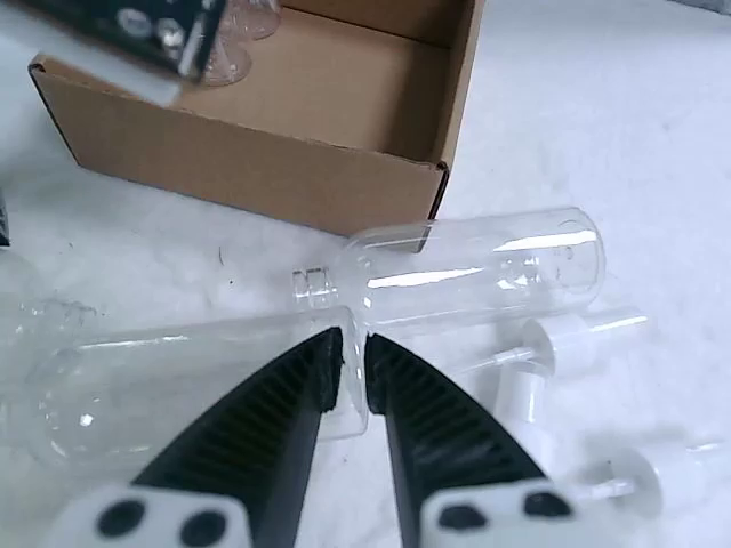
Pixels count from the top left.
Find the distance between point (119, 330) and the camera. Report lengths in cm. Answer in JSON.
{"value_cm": 18.3}
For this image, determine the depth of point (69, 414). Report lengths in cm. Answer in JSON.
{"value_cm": 16.2}
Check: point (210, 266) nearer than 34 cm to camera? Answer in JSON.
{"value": true}
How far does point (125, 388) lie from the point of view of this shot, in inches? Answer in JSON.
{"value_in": 6.7}
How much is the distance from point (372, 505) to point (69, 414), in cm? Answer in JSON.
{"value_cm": 10.0}
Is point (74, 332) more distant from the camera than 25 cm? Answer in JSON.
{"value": false}
